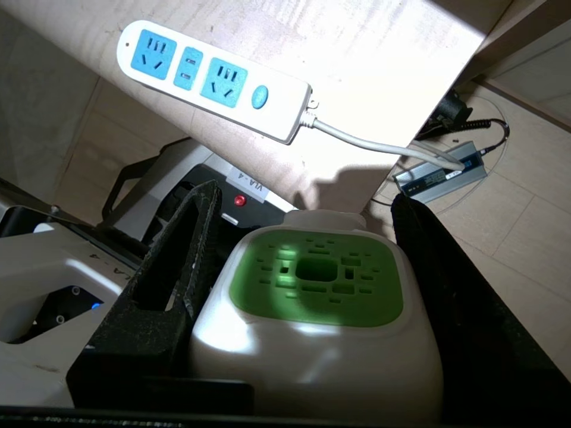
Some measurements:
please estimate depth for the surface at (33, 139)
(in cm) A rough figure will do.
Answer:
Depth: 129 cm.
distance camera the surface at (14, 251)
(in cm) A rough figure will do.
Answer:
Approximately 33 cm.
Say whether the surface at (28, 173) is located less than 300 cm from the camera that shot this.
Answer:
yes
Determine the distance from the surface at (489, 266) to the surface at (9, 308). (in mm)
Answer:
~1167 mm
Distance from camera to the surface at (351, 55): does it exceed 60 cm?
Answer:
no
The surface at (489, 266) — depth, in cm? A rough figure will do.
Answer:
About 113 cm from the camera.
